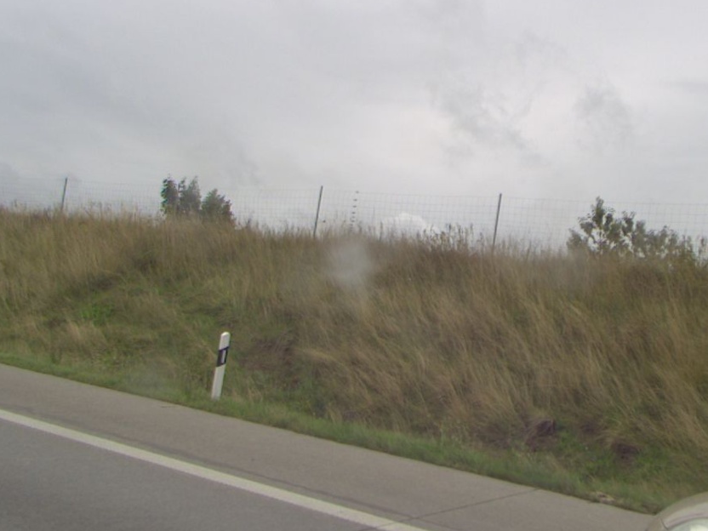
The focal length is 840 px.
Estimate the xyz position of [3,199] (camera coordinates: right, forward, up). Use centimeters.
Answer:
(-1148, 2914, 205)

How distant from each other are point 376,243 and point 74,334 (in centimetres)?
700

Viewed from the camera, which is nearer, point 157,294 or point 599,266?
point 599,266

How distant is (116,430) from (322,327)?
25.7 feet

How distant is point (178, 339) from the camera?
1845cm

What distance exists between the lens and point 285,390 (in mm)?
15526

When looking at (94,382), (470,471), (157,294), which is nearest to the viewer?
(470,471)

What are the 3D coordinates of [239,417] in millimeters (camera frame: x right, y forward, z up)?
(-1486, 11119, -1923)

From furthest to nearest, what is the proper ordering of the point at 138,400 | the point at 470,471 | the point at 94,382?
1. the point at 94,382
2. the point at 138,400
3. the point at 470,471

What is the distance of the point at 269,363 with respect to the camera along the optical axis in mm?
16852

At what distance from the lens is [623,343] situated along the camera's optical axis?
44.8 feet

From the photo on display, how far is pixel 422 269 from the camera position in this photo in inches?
713

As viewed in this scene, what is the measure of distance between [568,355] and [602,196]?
11921 millimetres

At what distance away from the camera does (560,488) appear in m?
8.50

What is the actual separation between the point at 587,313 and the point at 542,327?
816mm

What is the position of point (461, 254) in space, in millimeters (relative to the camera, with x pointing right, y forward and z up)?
(2337, 18012, 213)

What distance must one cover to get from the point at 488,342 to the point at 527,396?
1.74 metres

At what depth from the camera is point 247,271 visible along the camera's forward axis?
2021 centimetres

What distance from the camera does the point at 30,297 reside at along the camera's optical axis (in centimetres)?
2222

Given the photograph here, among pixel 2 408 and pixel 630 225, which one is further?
pixel 630 225

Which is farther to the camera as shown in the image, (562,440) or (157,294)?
(157,294)

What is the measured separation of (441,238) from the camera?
61.1 feet

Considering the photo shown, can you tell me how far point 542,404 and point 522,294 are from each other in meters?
3.21
